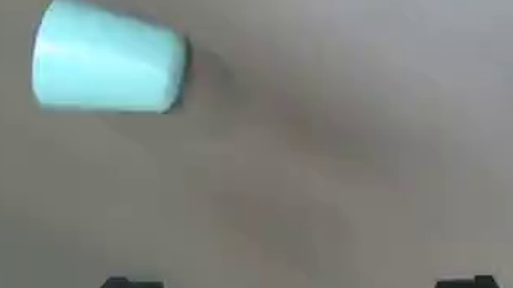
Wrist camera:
<question>Does the green IKEA cup have a width larger than 5 inches? Return a boolean.</question>
<answer>False</answer>
<question>Roughly how long would you say the green IKEA cup is (inches)? Leave out the unit.</question>
<answer>3.9</answer>
<question>How far off is the green IKEA cup from whoever took this picture (inches)? Leave out the unit.</question>
<answer>16.0</answer>
